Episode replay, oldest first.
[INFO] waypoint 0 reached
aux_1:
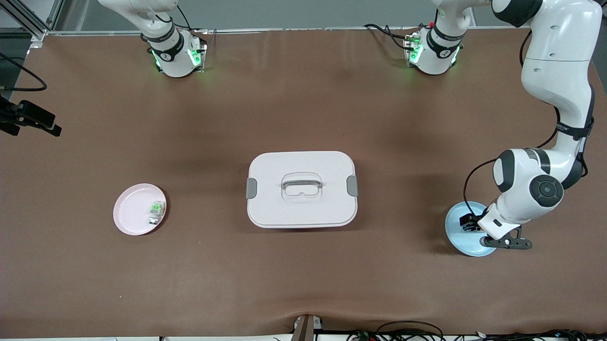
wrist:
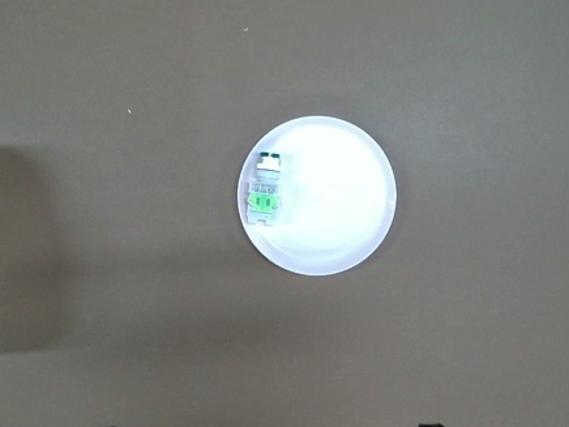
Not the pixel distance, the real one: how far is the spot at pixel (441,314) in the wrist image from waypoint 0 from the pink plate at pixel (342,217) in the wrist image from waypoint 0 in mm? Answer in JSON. {"estimate_mm": 170}
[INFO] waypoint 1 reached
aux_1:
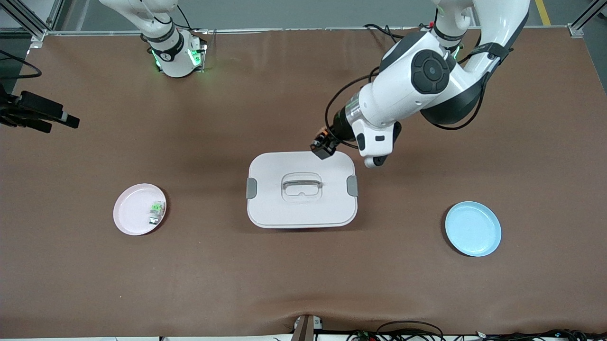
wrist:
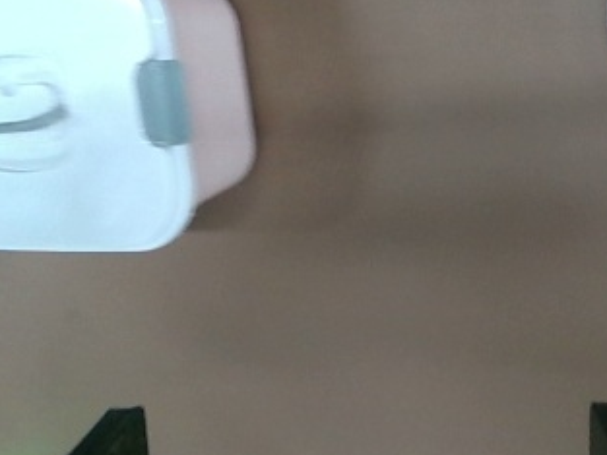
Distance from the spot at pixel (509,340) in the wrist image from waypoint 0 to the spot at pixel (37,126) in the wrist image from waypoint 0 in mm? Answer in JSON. {"estimate_mm": 629}
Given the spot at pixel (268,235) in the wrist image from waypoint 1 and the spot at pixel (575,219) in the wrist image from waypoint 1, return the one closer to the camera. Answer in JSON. {"estimate": "spot at pixel (575,219) in the wrist image from waypoint 1"}
